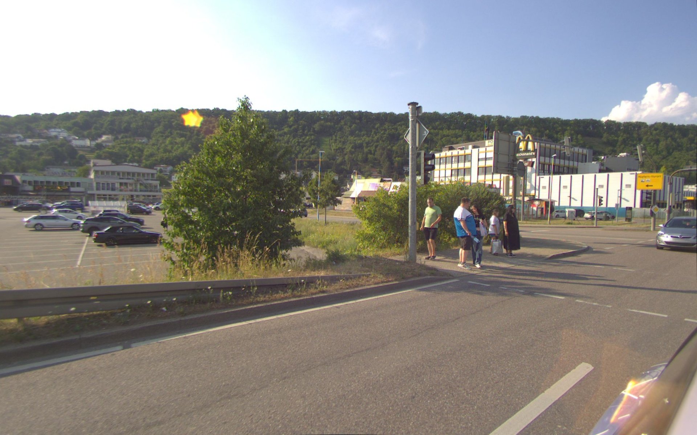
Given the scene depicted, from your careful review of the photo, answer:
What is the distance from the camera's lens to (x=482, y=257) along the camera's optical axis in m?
9.74

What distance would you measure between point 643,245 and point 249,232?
1771 centimetres

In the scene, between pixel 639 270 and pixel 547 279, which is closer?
pixel 547 279

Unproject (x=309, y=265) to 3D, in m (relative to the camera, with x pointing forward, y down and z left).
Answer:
(8.23, 1.15, 0.79)

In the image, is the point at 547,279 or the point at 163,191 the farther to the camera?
the point at 163,191

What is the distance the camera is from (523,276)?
8.31 meters

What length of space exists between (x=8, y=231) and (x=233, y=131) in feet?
120

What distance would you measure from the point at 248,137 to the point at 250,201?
5.48 ft

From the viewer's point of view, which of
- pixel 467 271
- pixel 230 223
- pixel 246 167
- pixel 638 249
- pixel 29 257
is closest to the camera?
pixel 467 271

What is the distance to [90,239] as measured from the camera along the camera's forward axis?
2761 cm

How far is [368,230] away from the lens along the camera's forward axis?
41.8 feet

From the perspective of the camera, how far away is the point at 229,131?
9.07 meters

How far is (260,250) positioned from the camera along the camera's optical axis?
9.52 metres

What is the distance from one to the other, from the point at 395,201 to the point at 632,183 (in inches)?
3374

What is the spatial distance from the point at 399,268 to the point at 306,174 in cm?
388

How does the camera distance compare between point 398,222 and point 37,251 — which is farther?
point 37,251

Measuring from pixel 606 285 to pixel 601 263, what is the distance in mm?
3678

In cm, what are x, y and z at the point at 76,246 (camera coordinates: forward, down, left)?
(2371, 212, 1757)

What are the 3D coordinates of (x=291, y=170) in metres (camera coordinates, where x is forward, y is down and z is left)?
(9.81, -1.13, 1.43)

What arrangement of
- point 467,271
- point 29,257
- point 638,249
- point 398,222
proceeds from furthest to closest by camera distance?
point 29,257 → point 638,249 → point 398,222 → point 467,271

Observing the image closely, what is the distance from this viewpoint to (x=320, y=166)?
132 ft

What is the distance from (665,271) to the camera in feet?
30.6

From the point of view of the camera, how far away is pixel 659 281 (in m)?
7.93
